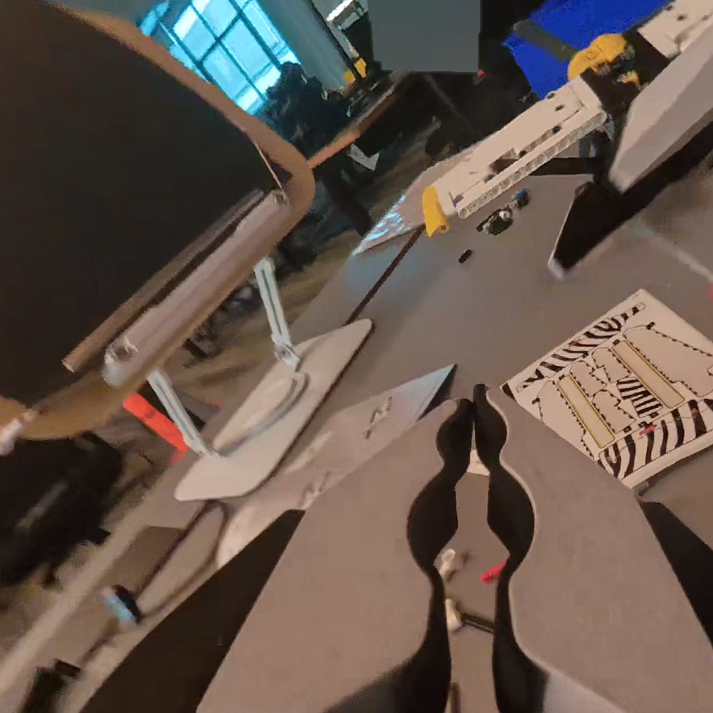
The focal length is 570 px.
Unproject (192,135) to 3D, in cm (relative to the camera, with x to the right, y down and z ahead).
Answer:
(-11.9, -16.8, 54.5)

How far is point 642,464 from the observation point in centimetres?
22.2

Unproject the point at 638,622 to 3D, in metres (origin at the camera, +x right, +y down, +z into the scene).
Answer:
(0.037, 0.035, 0.065)

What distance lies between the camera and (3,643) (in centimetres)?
296.8

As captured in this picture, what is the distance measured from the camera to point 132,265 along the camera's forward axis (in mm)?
477

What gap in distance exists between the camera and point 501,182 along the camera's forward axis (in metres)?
0.367

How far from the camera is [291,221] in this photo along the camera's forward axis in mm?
551

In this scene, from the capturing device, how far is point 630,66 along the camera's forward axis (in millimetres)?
354

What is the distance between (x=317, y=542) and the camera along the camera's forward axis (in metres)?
0.088

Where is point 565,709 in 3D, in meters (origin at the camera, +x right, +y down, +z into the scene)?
(0.025, 0.042, 0.058)

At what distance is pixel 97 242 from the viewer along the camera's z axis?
479 mm

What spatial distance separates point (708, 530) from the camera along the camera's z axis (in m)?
0.182
